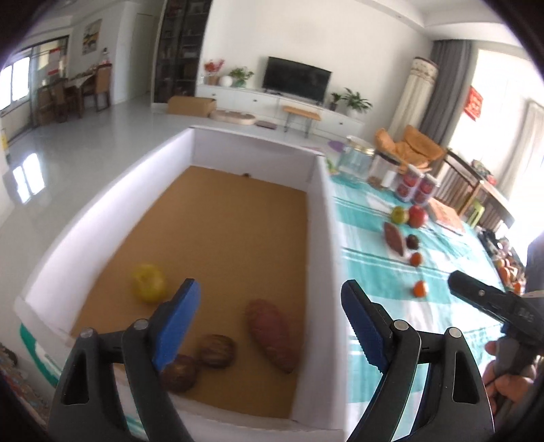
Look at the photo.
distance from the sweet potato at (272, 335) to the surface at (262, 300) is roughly 4.4 centimeters
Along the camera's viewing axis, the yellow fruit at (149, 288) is 20.8 centimeters out.
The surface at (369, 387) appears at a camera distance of 18.8 centimeters.
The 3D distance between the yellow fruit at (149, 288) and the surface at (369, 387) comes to 30.2 centimeters.
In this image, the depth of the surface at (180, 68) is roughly 219.1 centimeters.
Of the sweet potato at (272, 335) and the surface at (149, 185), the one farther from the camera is the surface at (149, 185).
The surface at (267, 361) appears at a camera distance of 19.9 centimeters.
